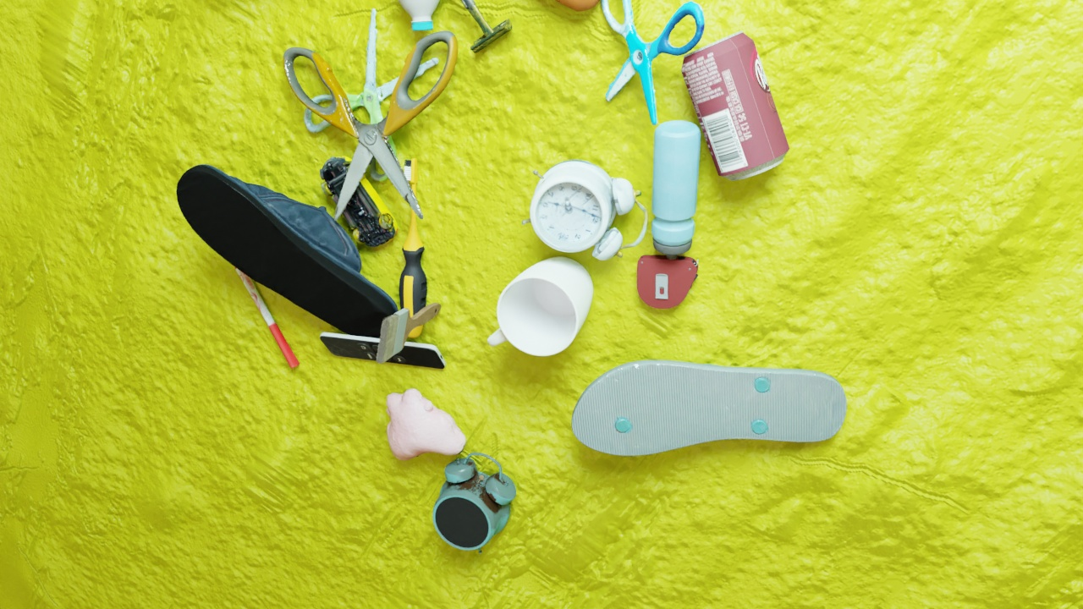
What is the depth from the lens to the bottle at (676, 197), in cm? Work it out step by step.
Edges: (678, 119), (671, 257)
Physical size across the view ≈ 12.6 cm
Size in the image = sqrt((678 - 671)^2 + (257 - 119)^2) = 138 px
Focal length ≈ 780 px
Distance from the camera = focal length * physical size / size in the image = 780 * 12.6 / 138 = 71.2 cm
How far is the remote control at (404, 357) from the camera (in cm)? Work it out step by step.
Edges: (322, 342), (442, 357)
Physical size across the view ≈ 13.8 cm
Size in the image = sqrt((442 - 322)^2 + (357 - 342)^2) = 121 px
Distance from the camera = focal length * physical size / size in the image = 780 * 13.8 / 121 = 89.0 cm
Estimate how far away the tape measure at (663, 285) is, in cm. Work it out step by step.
Edges: (636, 277), (696, 277)
Physical size across the view ≈ 5.9 cm
Size in the image = 696 - 636 = 60 px
Distance from the camera = focal length * physical size / size in the image = 780 * 5.9 / 60 = 76.7 cm
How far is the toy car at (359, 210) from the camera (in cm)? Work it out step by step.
Edges: (330, 157), (383, 244)
Physical size across the view ≈ 10.8 cm
Size in the image = sqrt((383 - 330)^2 + (244 - 157)^2) = 102 px
Distance from the camera = focal length * physical size / size in the image = 780 * 10.8 / 102 = 82.6 cm
